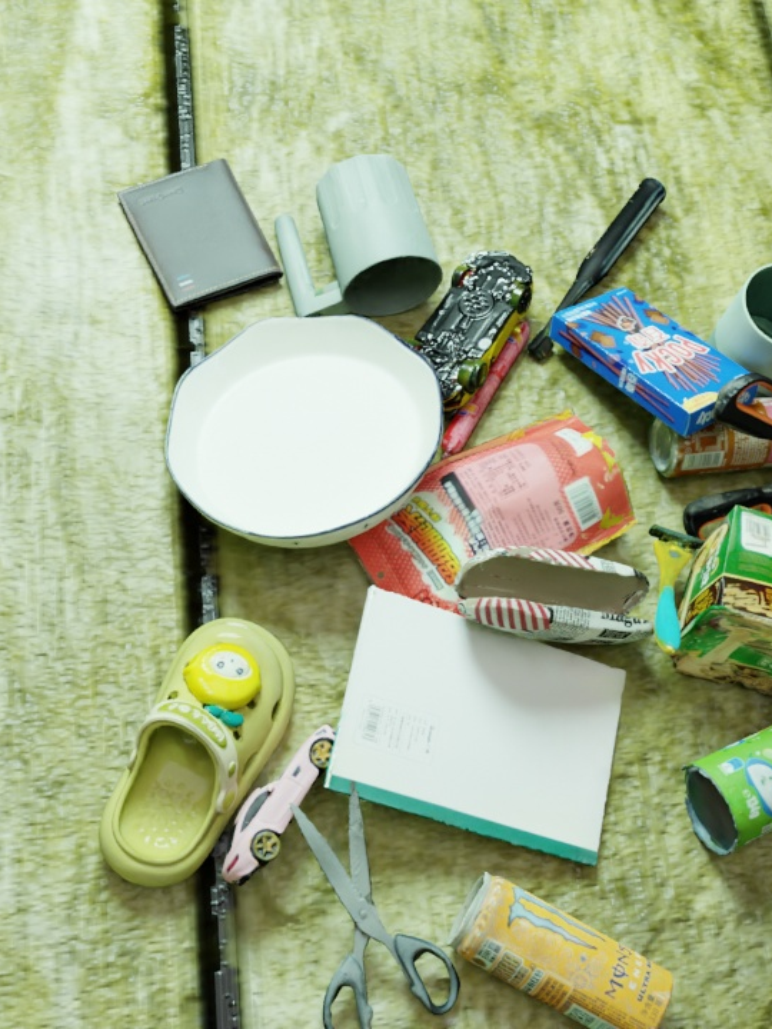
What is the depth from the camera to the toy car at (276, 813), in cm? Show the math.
Edges: (325, 724), (235, 883)
Physical size across the line of sight ≈ 12.3 cm
Apparent size = √((325 − 235)² + (883 − 724)²) = 183 px
Focal length ≈ 1310 px
Distance = focal length × physical size / apparent size = 1310 × 12.3 / 183 = 88.0 cm
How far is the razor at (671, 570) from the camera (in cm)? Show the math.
Edges: (684, 532), (660, 647)
Physical size across the line of sight ≈ 8.7 cm
Apparent size = √((684 − 660)² + (647 − 532)²) = 117 px
Distance = focal length × physical size / apparent size = 1310 × 8.7 / 117 = 97.4 cm
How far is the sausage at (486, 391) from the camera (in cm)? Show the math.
Edges: (526, 318), (443, 456)
Physical size across the line of sight ≈ 13.0 cm
Apparent size = √((526 − 443)² + (456 − 318)²) = 161 px
Distance = focal length × physical size / apparent size = 1310 × 13.0 / 161 = 105.8 cm
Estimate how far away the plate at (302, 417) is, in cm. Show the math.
Edges: (166, 431), (443, 431)
Physical size across the line of sight ≈ 20.6 cm
Apparent size = 443 − 166 = 277 px
Distance = focal length × physical size / apparent size = 1310 × 20.6 / 277 = 97.4 cm
